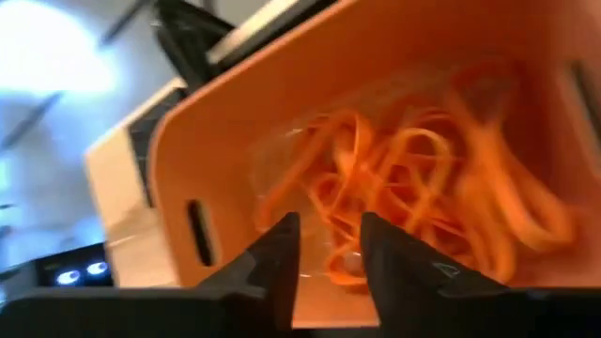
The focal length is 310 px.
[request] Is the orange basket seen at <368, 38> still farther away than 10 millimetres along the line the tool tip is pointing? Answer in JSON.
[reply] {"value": true}
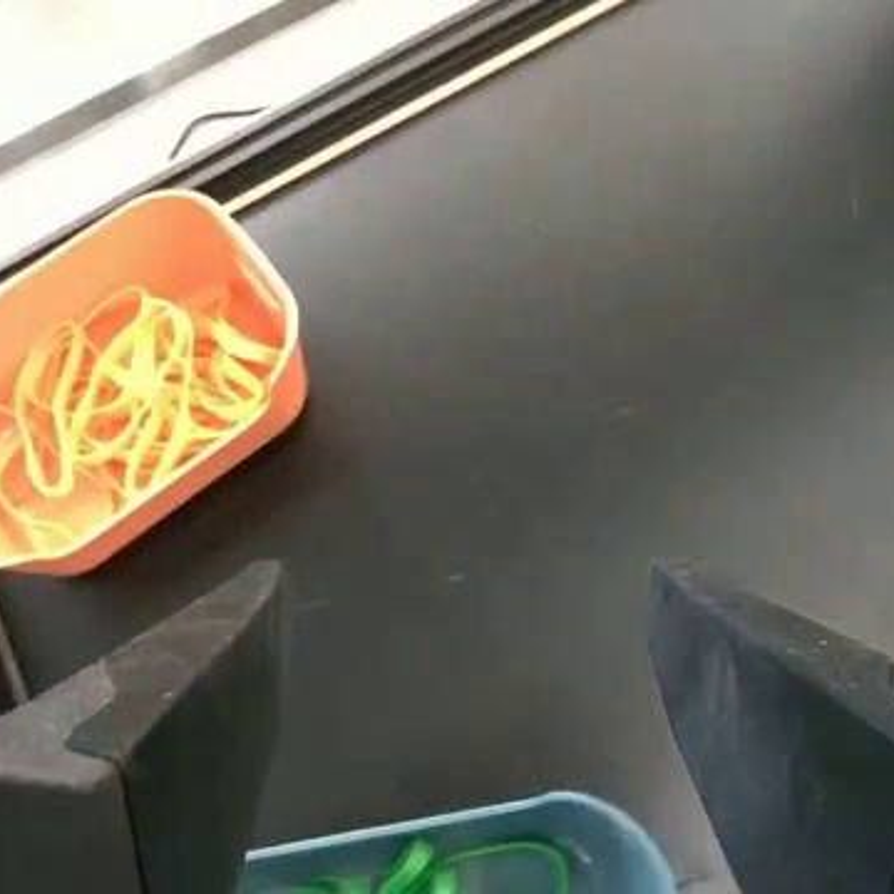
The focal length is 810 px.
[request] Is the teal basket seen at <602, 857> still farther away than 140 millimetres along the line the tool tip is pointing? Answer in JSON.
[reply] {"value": false}
